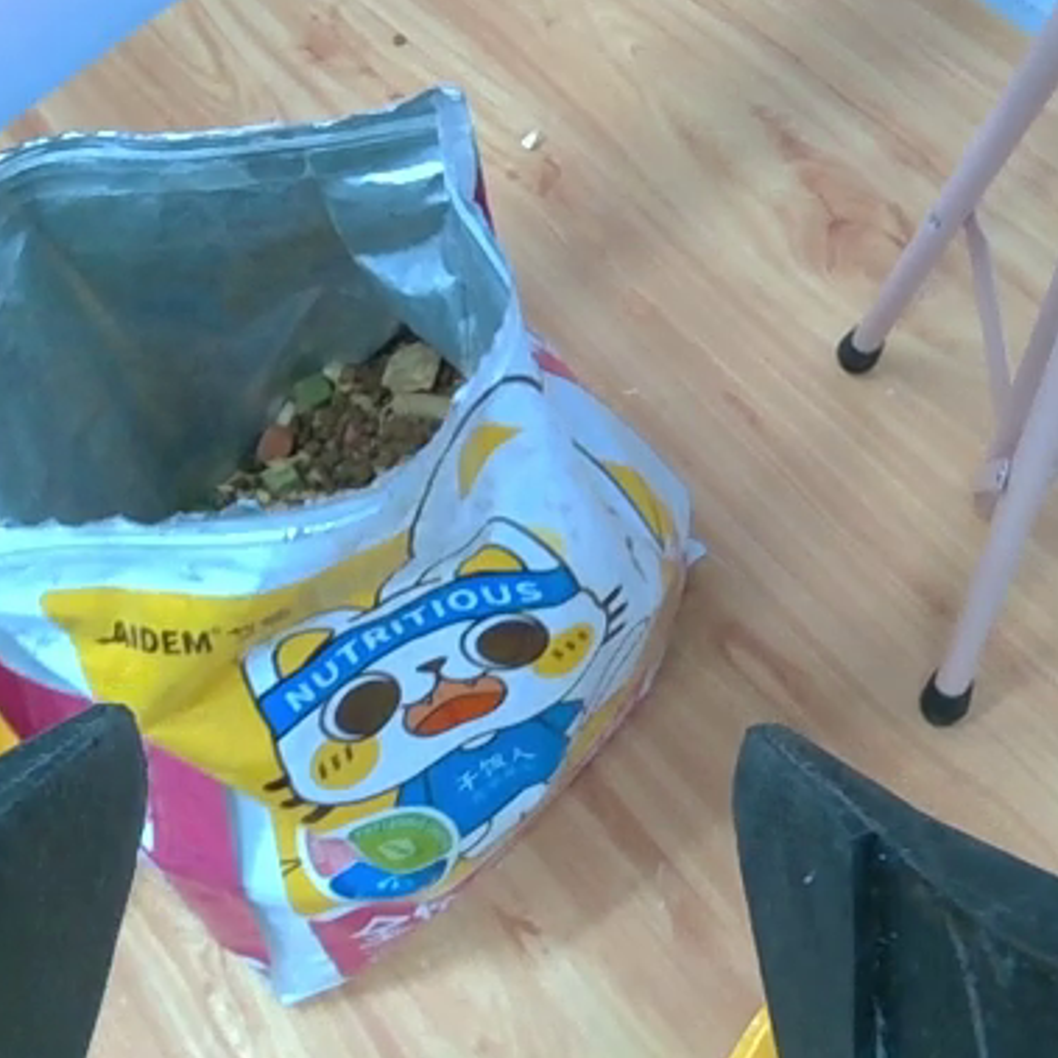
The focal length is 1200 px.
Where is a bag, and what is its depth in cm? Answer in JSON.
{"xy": [375, 649], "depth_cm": 34.7}
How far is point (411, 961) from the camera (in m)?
0.529
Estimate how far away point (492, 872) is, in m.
0.535
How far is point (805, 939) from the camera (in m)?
0.113
